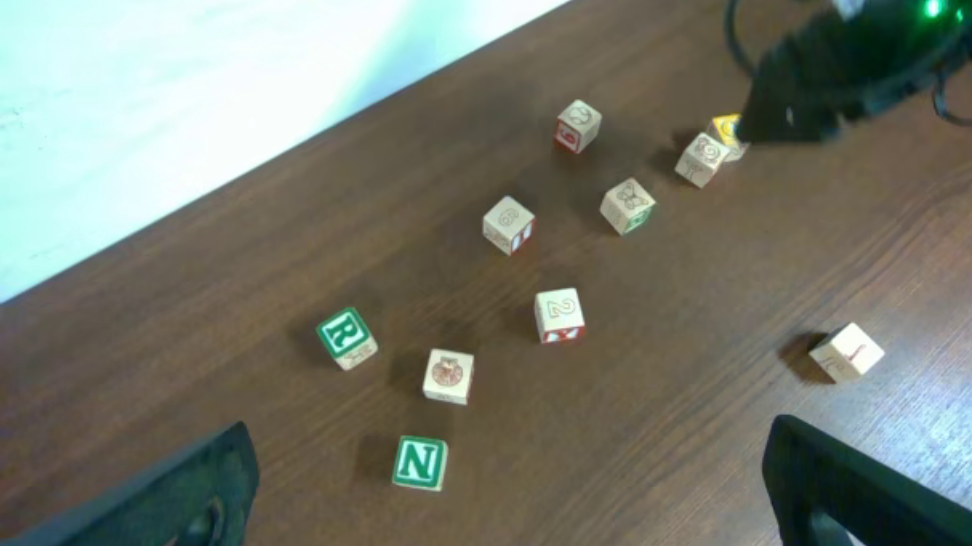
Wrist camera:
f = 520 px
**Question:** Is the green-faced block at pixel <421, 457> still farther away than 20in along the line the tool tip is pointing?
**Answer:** no

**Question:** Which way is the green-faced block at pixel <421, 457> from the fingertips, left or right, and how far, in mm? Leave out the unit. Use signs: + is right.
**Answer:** -59

